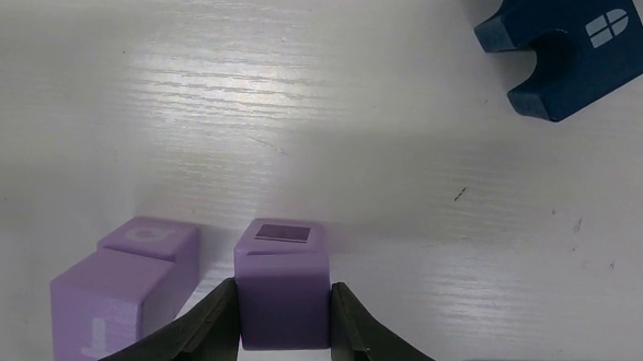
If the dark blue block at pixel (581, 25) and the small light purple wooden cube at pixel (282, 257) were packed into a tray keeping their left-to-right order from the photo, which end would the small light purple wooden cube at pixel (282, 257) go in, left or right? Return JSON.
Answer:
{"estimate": "left"}
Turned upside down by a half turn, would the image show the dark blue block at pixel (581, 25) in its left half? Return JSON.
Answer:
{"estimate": "yes"}
